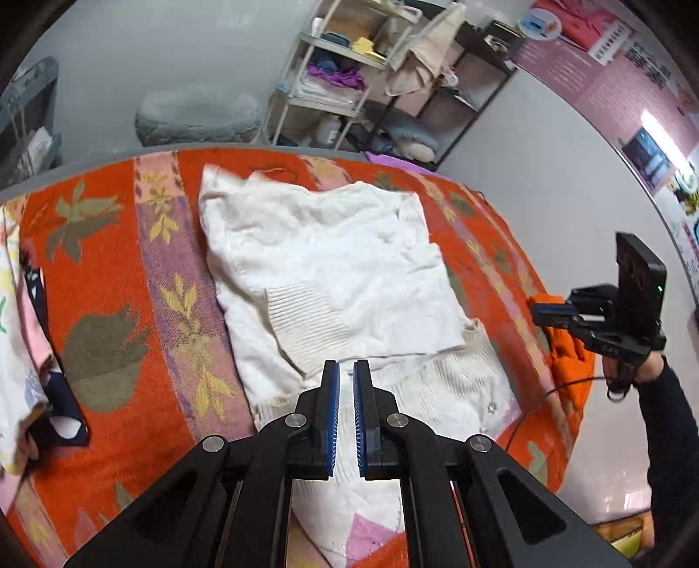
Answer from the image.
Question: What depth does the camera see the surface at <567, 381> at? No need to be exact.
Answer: Close to 37 cm.

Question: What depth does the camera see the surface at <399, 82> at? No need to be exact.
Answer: The camera is 71 cm from the surface at <399, 82>.

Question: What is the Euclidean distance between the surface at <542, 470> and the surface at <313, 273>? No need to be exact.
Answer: Approximately 47 cm.

